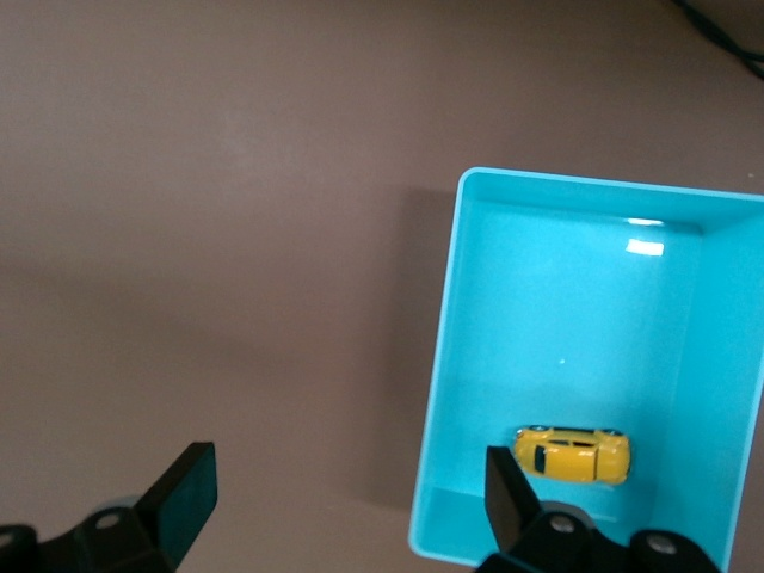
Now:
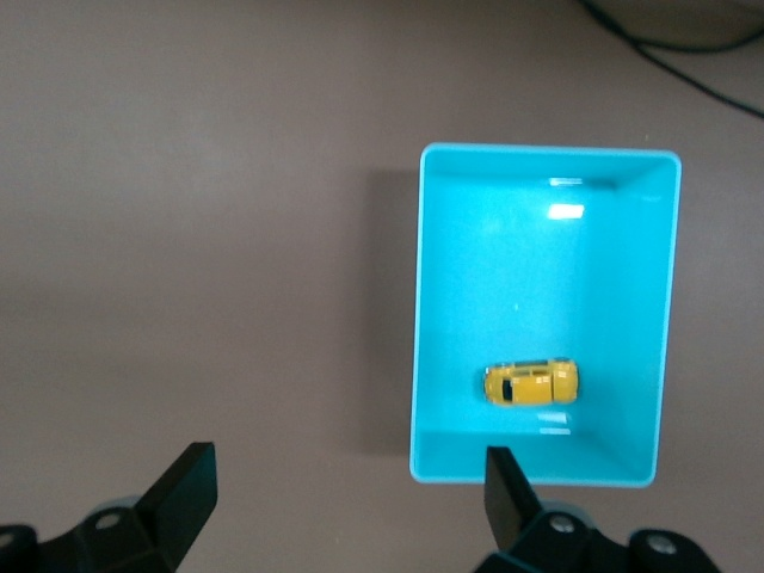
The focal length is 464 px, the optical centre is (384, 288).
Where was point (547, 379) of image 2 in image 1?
[591, 452]
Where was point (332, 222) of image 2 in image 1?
[361, 242]
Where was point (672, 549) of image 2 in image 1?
on the gripper
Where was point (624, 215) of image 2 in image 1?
[710, 268]
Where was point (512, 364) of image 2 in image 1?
[550, 429]
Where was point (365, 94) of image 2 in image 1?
[412, 104]
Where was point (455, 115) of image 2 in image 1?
[512, 133]
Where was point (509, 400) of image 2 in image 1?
[540, 470]
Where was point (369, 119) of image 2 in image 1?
[413, 132]
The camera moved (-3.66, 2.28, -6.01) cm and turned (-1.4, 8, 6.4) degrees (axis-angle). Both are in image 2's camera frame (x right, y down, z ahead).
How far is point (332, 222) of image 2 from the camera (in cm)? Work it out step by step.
Same point in image 1: (361, 242)
Lens distortion: small
Without the rotation = (361, 242) rotated by (1.4, -8, -6.4) degrees = (289, 236)
Shift in x = 289 - 332 = -43 px
Pixels from centre = 289 - 384 = -95 px
Depth = (focal length * move right - pixels from centre * move ahead) / shift = (464 * (-3.66) - (-95) * (-6.01)) / (-43) = (-1698.24 - 570.95) / (-43) = -2269.19 / (-43) = 52.8 cm
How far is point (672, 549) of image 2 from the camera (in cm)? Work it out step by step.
Same point in image 1: it moves with the camera, so can't triangulate
Depth ≈ 9.3 cm
